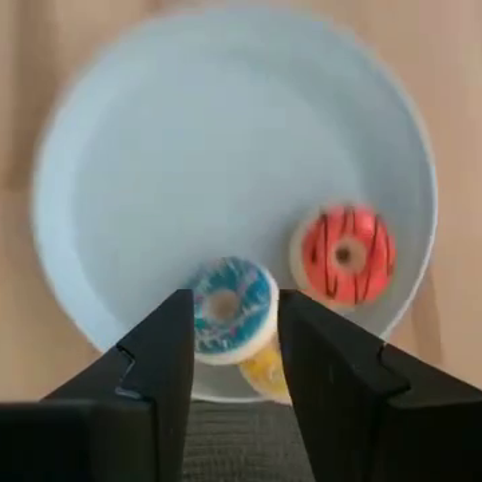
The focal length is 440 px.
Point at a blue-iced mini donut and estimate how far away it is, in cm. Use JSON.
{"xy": [232, 307], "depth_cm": 18.8}
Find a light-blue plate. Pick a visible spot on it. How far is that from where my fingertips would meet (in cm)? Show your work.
Where the fingertips would meet: at (246, 315), depth: about 10.9 cm
Light-blue plate: at (177, 159), depth: about 22.1 cm
Ahead = object depth - fingertip depth = 22.1 - 10.9 = 11.2 cm
Right of the fingertips: about -2.4 cm
Down from the fingertips: about -5.9 cm
Total distance = sqrt(ahead^2 + right^2 + down^2) = sqrt(11.2^2 + (-2.4)^2 + (-5.9)^2) = 12.9 cm
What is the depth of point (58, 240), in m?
0.211
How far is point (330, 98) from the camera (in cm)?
21.9
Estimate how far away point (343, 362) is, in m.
0.072
